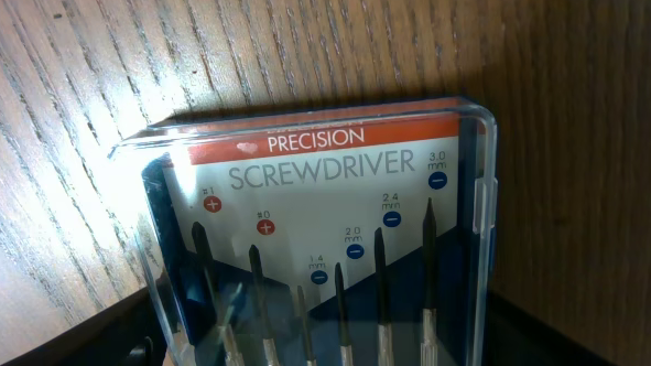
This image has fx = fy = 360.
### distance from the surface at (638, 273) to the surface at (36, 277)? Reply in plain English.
The distance is about 16 cm.

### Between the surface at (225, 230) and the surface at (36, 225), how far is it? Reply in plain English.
About 5 cm.

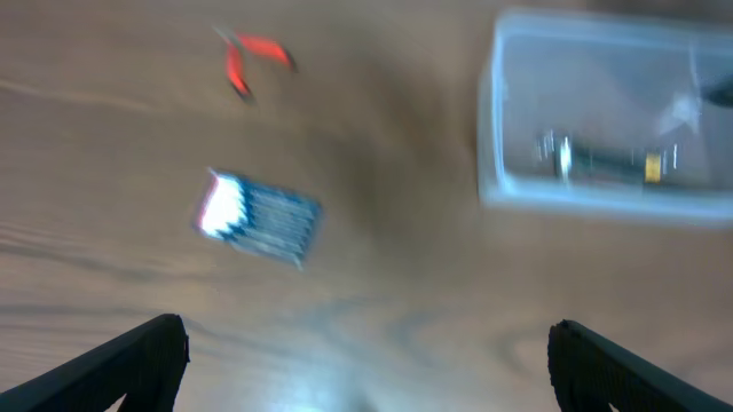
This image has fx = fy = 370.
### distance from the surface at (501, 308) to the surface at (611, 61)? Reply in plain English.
The distance is about 36 cm.

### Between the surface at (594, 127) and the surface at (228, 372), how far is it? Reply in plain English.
About 51 cm.

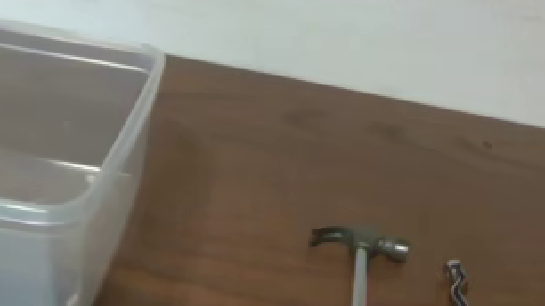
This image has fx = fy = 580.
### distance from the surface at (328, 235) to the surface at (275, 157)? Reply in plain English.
The distance is about 11 cm.

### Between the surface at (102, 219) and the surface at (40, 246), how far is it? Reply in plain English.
About 4 cm.

